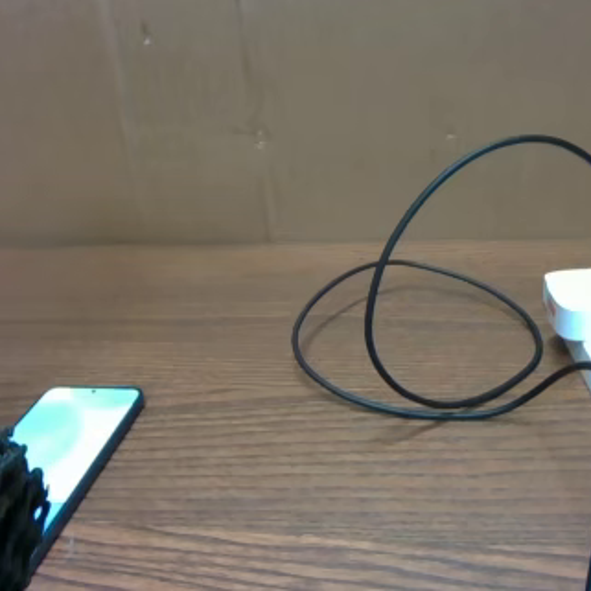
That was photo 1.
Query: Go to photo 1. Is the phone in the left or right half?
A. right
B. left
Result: B.
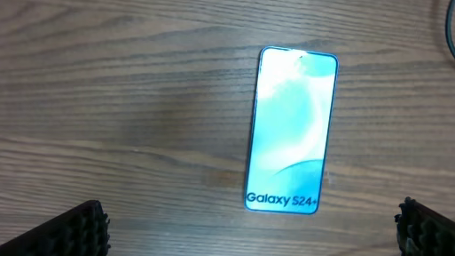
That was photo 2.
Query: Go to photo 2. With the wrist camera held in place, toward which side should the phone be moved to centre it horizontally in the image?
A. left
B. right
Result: A.
